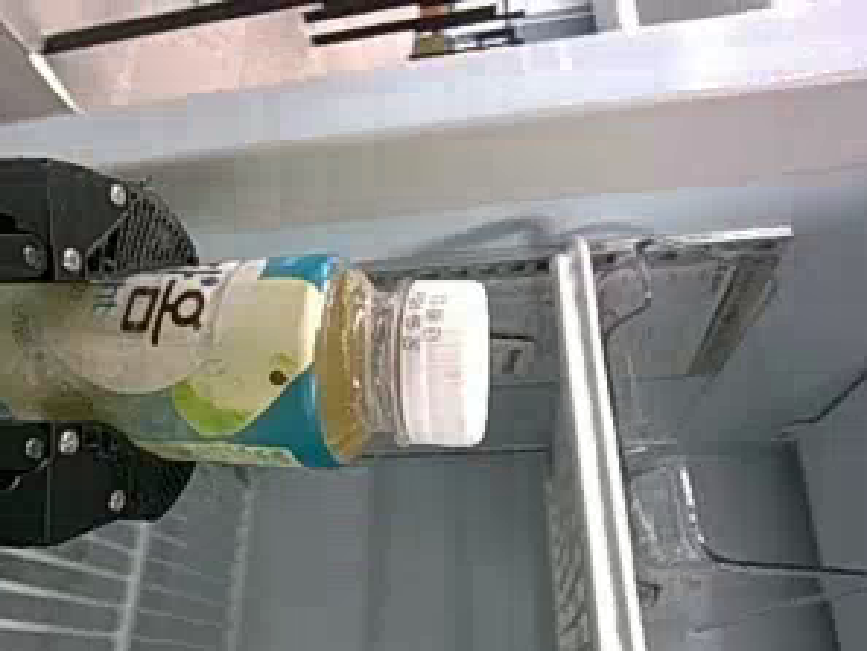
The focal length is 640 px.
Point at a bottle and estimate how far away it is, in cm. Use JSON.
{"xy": [249, 360], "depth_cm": 13.2}
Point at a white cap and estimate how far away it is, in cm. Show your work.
Position in the image: (442, 334)
Opposite edges: (445, 281), (445, 445)
Apparent size = 445 − 281 = 164 px
Real size ≈ 3.7 cm
Depth = focal length × real size ÷ apparent size = 640 × 3.7 ÷ 164 = 14.4 cm
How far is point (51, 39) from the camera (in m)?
1.10
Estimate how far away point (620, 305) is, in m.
0.28
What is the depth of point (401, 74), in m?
0.25
